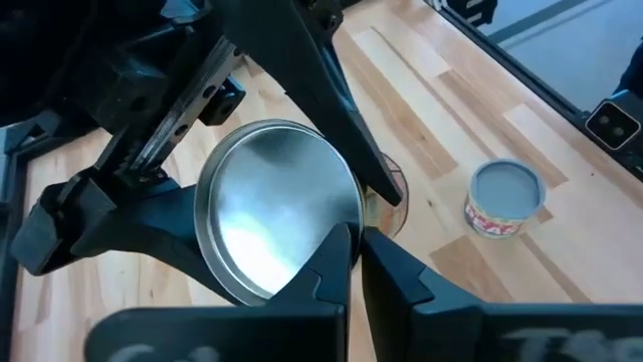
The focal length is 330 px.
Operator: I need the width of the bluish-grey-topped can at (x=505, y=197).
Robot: Approximately 79 millimeters.
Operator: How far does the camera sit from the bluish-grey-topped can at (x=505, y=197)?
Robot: 307 millimeters.
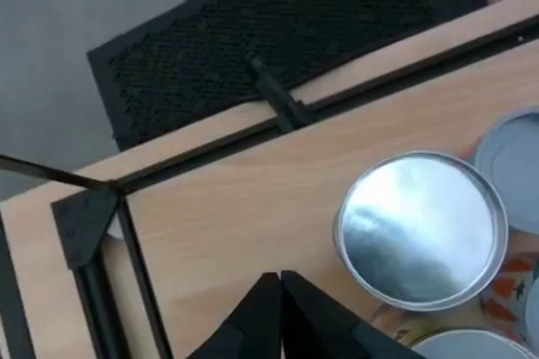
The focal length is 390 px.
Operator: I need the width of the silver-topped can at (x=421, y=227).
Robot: Approximately 68 millimeters.
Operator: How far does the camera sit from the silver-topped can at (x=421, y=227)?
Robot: 166 millimeters.
